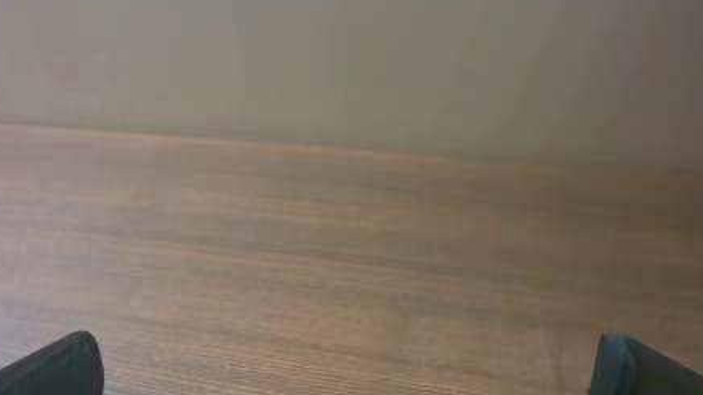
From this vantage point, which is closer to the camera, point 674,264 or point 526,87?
point 674,264

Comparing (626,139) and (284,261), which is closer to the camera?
(284,261)

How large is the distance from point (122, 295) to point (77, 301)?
3.2cm

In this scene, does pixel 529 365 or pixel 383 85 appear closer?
pixel 529 365

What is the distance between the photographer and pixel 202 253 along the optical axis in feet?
1.472

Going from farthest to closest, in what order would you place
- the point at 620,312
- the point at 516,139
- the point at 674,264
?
the point at 516,139 → the point at 674,264 → the point at 620,312

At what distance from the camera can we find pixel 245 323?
0.374 m

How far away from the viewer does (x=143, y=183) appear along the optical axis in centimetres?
56.4

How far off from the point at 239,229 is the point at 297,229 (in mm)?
53

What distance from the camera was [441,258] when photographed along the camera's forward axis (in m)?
0.444

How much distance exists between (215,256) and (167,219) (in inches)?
3.26

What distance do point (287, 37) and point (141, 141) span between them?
0.773 ft

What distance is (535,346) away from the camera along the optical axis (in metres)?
0.355

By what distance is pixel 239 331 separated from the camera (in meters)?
0.367

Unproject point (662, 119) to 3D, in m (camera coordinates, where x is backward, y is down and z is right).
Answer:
(-0.577, -0.089, 0.351)

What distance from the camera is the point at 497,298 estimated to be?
0.398 m

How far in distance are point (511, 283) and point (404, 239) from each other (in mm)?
102

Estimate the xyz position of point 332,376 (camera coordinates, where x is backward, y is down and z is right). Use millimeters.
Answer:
(-333, 113, -12)

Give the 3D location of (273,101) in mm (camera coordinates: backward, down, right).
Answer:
(-648, -121, -98)

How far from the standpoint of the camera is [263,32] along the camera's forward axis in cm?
60.8

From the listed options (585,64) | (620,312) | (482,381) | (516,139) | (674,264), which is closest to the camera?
(482,381)

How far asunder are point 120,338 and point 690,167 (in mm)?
615

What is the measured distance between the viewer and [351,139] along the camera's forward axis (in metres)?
0.653
